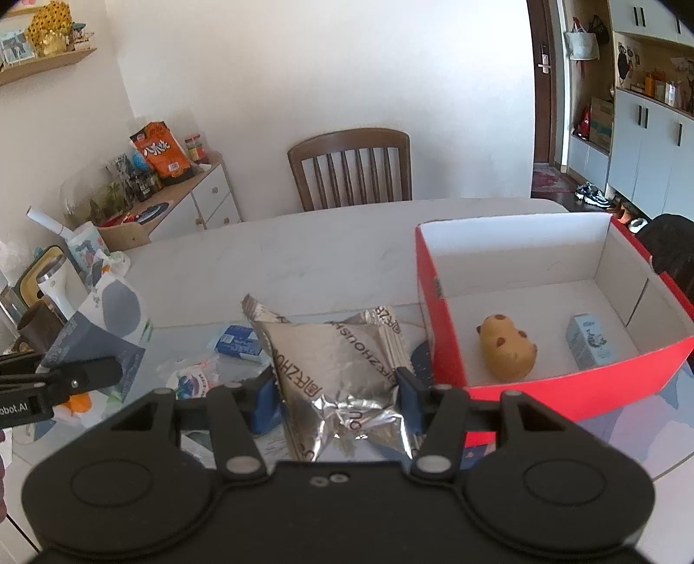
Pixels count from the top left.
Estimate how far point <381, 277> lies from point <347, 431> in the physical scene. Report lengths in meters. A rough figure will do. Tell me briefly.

distance from point <347, 431> to point <381, 277> is roughly 0.35 m

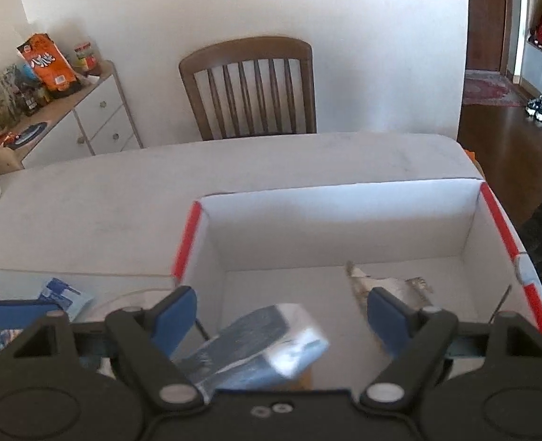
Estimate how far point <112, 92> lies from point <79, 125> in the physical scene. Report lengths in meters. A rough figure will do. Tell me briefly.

distance from point <79, 125> to point <112, 92> is roughly 0.25 m

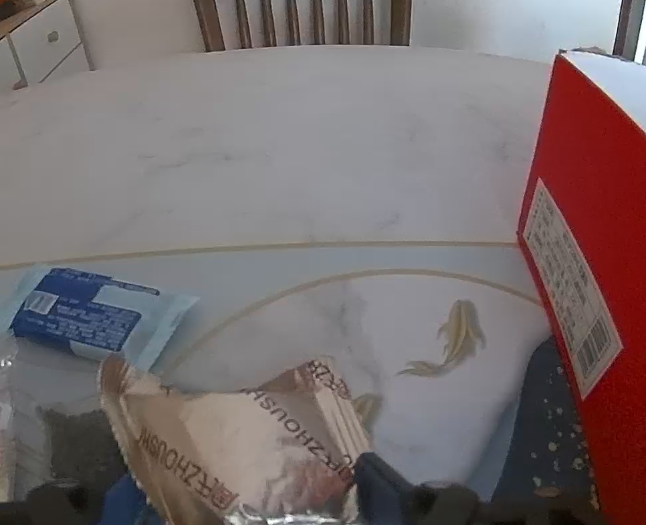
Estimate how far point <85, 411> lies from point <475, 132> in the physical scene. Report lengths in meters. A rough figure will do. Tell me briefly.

distance from point <475, 132> to point <85, 411> is roughly 0.31 m

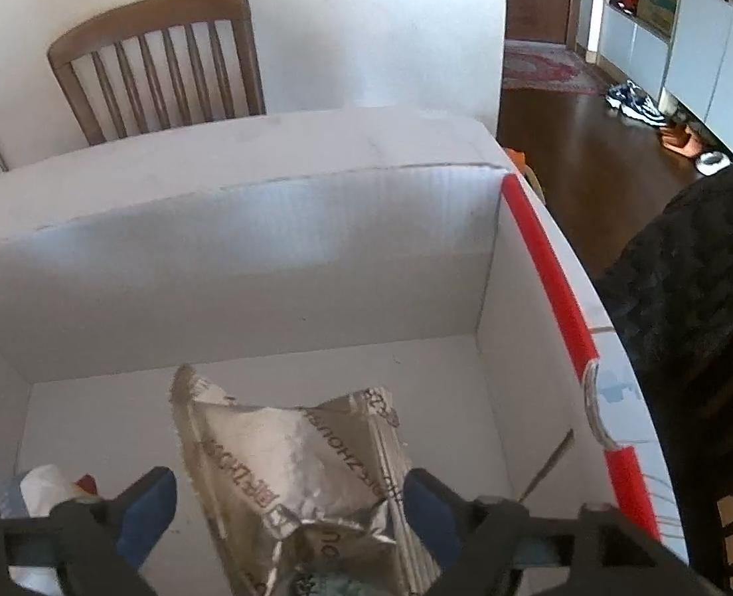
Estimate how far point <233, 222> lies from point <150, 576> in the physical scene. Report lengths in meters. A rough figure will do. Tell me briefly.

distance from point <150, 576> to point <233, 222> is roughly 0.16 m

